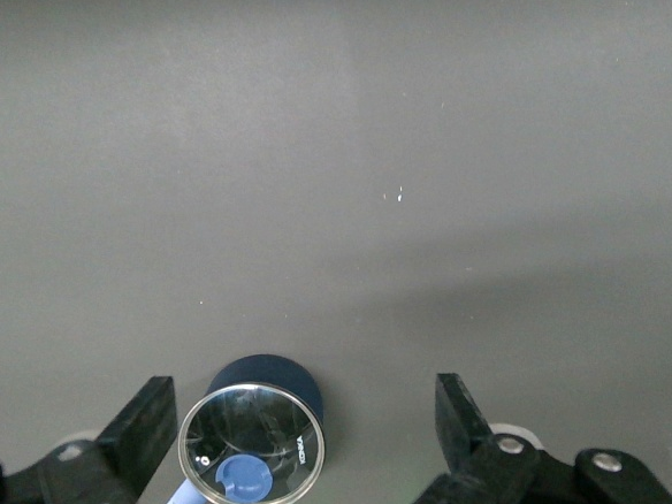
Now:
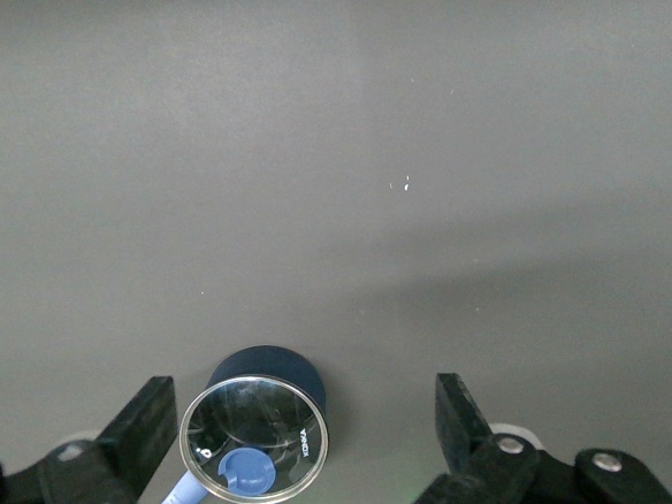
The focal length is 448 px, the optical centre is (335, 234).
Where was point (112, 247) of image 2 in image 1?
[113, 259]
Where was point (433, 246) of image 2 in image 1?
[427, 255]
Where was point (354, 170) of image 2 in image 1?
[349, 182]
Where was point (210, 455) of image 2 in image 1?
[208, 462]
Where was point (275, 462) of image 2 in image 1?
[273, 469]
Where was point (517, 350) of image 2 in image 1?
[511, 357]
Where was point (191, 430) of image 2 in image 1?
[190, 440]
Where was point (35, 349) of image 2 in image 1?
[37, 359]
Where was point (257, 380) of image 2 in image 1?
[254, 388]
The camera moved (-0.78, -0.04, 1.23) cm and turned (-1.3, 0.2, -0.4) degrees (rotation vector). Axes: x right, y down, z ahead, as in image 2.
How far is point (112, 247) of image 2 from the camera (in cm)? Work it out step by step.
In image 1: (113, 259)
Lens distortion: small
Without the rotation = (113, 259) rotated by (1.3, -0.2, 0.4) degrees = (111, 247)
Shift in x = 111 - 112 = -1 px, too small to triangulate
Depth by eye: about 54.5 cm
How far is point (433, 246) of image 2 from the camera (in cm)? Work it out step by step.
In image 1: (427, 255)
Lens distortion: small
Without the rotation = (427, 255) rotated by (1.3, -0.2, 0.4) degrees = (425, 245)
Shift in x = 425 - 433 = -8 px, too small to triangulate
Depth by eye: about 54.8 cm
